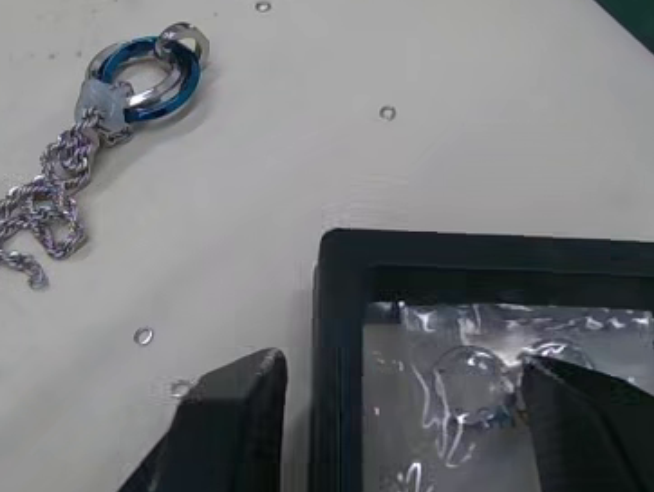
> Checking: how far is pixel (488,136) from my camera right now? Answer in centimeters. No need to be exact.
14 centimeters
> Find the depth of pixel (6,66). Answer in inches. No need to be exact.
6 inches
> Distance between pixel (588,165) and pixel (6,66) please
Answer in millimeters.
116 millimeters
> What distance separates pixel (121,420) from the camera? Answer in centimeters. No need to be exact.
11 centimeters
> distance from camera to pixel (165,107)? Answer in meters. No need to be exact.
0.13 meters
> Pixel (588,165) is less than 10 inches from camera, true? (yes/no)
yes
